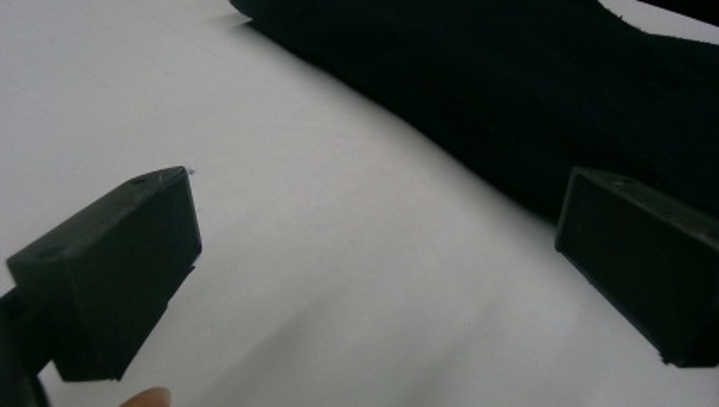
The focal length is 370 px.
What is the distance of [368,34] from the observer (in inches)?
8.67

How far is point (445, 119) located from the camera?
0.637 feet

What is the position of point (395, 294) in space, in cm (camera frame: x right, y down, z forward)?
(1.3, 3.3, 13.3)

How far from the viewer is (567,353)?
0.13 metres

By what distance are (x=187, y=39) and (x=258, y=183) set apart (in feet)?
0.45

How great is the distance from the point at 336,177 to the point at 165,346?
0.304ft

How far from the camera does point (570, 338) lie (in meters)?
0.13

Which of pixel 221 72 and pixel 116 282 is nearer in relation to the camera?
pixel 116 282

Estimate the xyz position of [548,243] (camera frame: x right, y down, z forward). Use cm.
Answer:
(8.1, 1.7, 15.8)

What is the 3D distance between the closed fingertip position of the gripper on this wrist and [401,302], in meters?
0.05

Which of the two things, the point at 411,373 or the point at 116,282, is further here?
the point at 411,373

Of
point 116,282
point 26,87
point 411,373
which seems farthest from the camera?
point 26,87

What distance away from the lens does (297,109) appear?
0.20 metres

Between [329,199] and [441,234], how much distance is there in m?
0.05

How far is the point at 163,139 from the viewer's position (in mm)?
168

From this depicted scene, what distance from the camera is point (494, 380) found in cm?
11.7

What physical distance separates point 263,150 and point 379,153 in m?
0.06

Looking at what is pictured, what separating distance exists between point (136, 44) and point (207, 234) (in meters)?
0.15

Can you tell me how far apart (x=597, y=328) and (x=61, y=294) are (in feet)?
0.52

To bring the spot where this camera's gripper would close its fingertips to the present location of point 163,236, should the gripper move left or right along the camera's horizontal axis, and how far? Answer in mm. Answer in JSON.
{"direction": "left", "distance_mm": 44}

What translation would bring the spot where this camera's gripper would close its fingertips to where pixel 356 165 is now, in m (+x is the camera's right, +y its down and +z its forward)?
(-0.006, -0.013, 0.066)

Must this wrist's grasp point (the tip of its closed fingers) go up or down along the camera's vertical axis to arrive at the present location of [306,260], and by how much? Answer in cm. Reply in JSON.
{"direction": "down", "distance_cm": 2.6}

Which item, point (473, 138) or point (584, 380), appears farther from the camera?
point (473, 138)

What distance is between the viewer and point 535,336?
0.13 meters

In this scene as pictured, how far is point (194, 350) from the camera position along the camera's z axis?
0.11 metres

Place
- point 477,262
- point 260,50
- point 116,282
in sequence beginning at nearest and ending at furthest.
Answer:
point 116,282 → point 477,262 → point 260,50

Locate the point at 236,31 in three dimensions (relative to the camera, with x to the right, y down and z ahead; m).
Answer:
(-0.083, -0.116, 0.245)
